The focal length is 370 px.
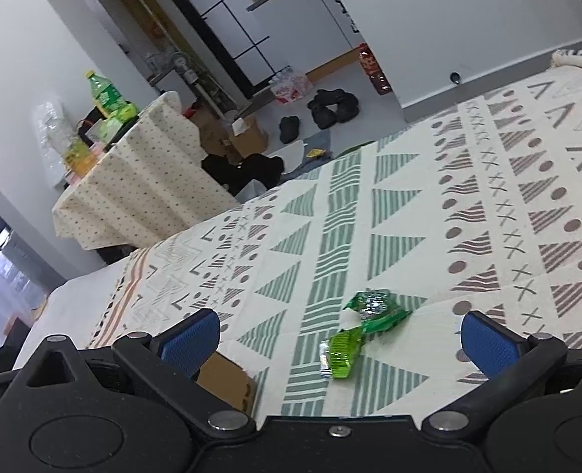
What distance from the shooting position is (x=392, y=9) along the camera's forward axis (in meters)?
1.152

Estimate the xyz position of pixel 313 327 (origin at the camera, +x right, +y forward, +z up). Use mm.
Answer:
(23, 400, -99)

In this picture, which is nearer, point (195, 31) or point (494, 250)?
point (494, 250)

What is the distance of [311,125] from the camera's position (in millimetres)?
2015

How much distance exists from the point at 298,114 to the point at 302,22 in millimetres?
728

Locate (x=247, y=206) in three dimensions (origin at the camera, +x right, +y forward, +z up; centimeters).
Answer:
(-8.3, 71.6, 5.8)

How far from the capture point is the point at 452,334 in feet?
0.945

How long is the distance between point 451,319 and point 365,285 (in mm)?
113

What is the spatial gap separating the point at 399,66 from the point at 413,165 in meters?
1.046

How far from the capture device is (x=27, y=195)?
1.513 metres

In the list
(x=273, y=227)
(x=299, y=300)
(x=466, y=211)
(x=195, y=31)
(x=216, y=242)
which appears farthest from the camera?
(x=195, y=31)

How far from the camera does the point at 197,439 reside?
0.058 m

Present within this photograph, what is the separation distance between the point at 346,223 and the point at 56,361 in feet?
1.429

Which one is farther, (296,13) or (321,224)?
(296,13)

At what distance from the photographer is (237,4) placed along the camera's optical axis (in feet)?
8.833

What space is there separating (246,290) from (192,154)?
70.5 cm

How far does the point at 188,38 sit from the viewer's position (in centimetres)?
295.0

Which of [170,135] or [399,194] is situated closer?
[399,194]

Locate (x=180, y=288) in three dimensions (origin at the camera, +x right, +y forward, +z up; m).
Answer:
(-0.206, 0.676, -0.097)

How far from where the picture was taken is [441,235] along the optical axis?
1.198 feet

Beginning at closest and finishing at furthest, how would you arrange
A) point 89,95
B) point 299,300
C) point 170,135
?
point 299,300, point 170,135, point 89,95

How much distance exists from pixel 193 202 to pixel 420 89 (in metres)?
0.987

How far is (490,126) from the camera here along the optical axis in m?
0.422
